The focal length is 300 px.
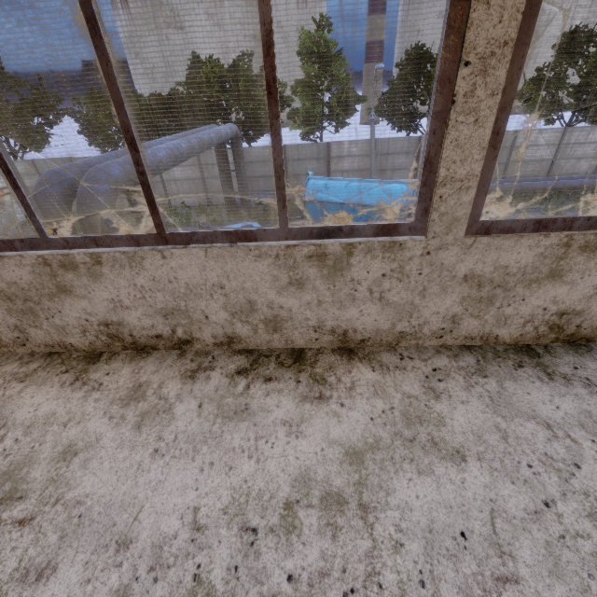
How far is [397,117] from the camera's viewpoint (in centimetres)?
2142

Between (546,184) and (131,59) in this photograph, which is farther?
(131,59)

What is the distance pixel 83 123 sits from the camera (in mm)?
22312

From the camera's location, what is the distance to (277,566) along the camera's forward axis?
115 centimetres

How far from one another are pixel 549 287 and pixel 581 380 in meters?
0.58

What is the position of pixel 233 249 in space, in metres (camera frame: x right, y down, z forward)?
(-0.38, -0.29, 1.74)

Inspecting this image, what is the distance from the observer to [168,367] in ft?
6.78

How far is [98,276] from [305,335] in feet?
4.53

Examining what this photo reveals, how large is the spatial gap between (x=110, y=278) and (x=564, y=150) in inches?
1048

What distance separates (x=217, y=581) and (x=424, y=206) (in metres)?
1.89

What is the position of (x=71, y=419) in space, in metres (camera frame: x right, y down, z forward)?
(-1.34, 0.71, 1.76)

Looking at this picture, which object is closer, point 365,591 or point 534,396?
point 365,591

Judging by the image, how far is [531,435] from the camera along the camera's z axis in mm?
1521

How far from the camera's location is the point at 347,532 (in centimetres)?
123

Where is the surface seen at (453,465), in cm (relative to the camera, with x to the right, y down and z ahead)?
(74, 79, 142)

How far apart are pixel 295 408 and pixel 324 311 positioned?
627 mm

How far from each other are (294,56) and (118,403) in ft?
300

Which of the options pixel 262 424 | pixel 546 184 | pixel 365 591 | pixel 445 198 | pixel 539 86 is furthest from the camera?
pixel 539 86

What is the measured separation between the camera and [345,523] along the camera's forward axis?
1253mm

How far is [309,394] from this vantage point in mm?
1811

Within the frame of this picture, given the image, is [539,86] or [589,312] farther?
[539,86]

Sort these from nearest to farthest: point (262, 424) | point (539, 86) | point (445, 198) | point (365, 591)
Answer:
point (365, 591) < point (445, 198) < point (262, 424) < point (539, 86)

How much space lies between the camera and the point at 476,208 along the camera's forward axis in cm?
158
